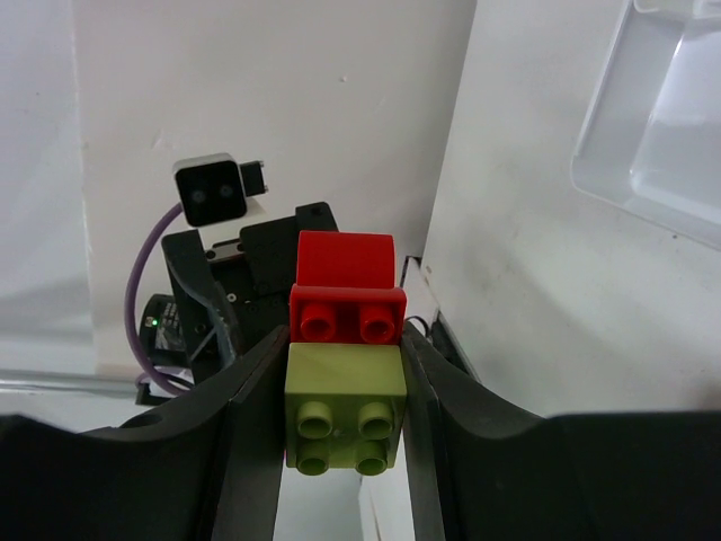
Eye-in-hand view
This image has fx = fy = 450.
Any idea how far the spot at 508,105 is from the green brick at 344,418?
[a] 21.9 centimeters
[b] 31.2 centimeters
[c] 44.4 centimeters
[d] 63.4 centimeters
c
Now find how far the spot at 575,310 is from the spot at 477,384.
[a] 3.3 centimeters
[b] 13.4 centimeters
[c] 27.0 centimeters
[d] 6.7 centimeters
c
How far is the green brick at 344,418 from where the picture was taken?
[a] 11.6 centimeters
[b] 7.4 centimeters
a
If I'm looking through this camera, how far away is the spot at 267,411?
[a] 5.9 centimeters
[b] 10.0 centimeters
[c] 3.5 centimeters
b
What's the camera depth reading for the spot at 88,194?
[a] 68.4 centimeters
[b] 48.3 centimeters
[c] 96.8 centimeters
[d] 34.1 centimeters
a
From the camera's point of view, how much farther is the spot at 508,105 than the spot at 588,218?
[a] 9.5 centimeters
[b] 14.8 centimeters
b
How far from the camera would you say the spot at 516,369 is?
[a] 19.1 centimeters
[b] 13.1 centimeters
[c] 40.2 centimeters
[d] 27.7 centimeters
c
